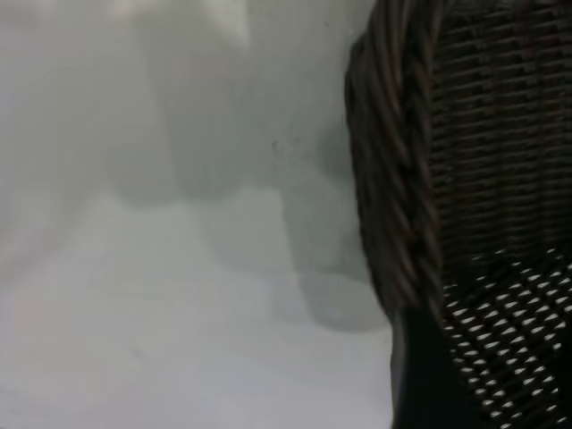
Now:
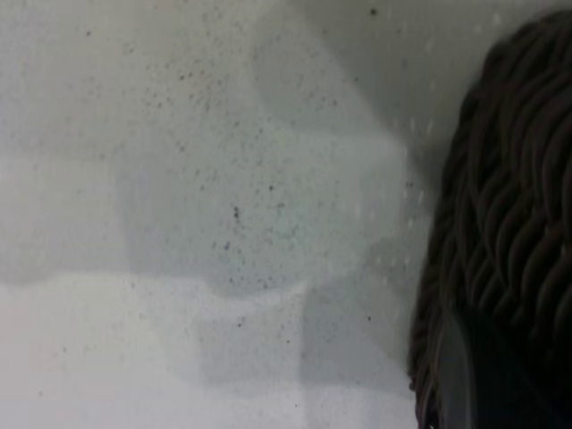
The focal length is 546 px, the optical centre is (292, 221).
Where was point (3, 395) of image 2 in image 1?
[143, 284]
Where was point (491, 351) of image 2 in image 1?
on the gripper
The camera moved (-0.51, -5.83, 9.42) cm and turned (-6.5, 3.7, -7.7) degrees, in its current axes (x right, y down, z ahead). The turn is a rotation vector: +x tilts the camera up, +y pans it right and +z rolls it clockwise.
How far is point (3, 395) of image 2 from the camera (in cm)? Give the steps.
Match in image 1: (143, 284)
Lens distortion: small
Corrected for the turn = (143, 284) rotated by (6.5, -3.7, 7.7) degrees = (102, 199)
Shift in y = 199 - 395 = -196 px
Pixels from centre = 199 - 221 = -22 px
Depth = (focal length * move down - pixels from centre * move ahead) / shift = (546 * (-5.83) - (-22) * 9.42) / (-196) = (-3183.18 - (-207.24)) / (-196) = -2975.94 / (-196) = 15.2 cm
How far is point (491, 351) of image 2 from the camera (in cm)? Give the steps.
Match in image 1: it moves with the camera, so can't triangulate
Depth by eye ~ 10.4 cm
